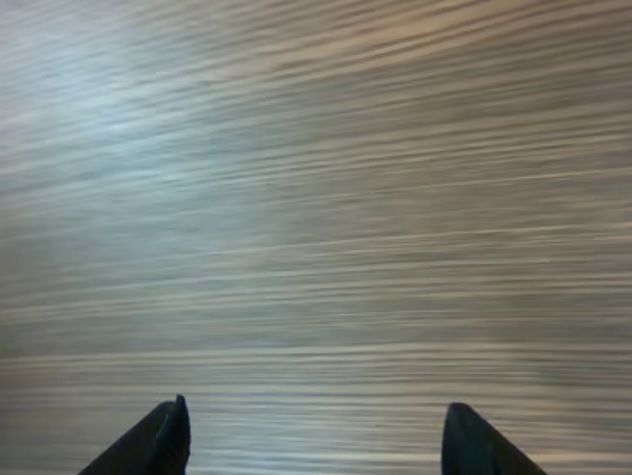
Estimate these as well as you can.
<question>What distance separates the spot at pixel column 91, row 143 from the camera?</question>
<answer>~197 mm</answer>
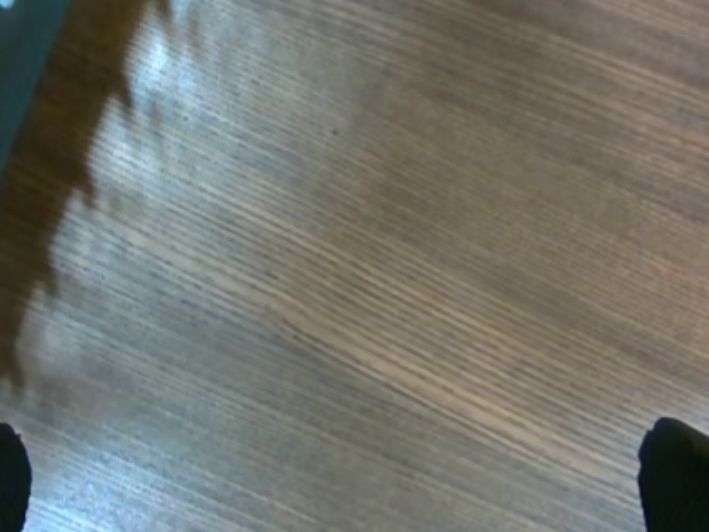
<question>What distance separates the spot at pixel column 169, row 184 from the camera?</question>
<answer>~212 mm</answer>
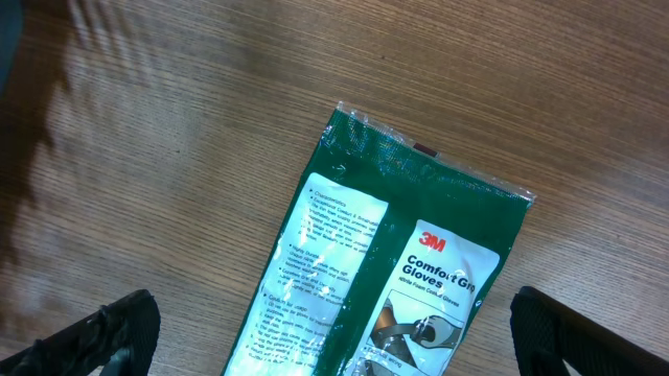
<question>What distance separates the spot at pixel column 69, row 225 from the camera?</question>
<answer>~208 mm</answer>
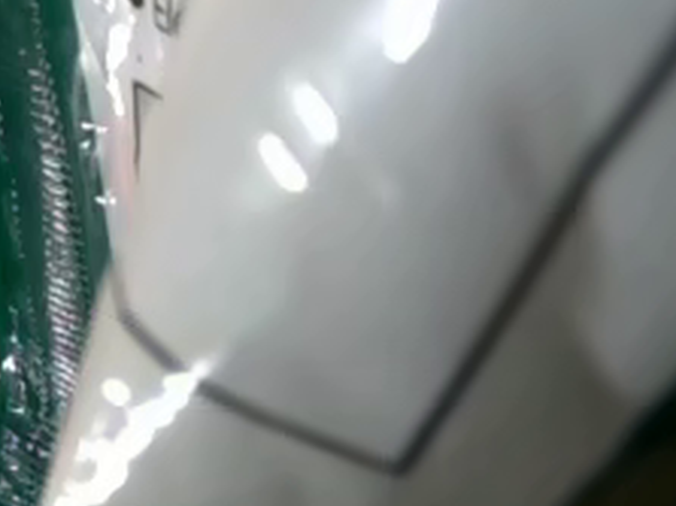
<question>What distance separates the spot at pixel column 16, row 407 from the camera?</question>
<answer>~117 mm</answer>
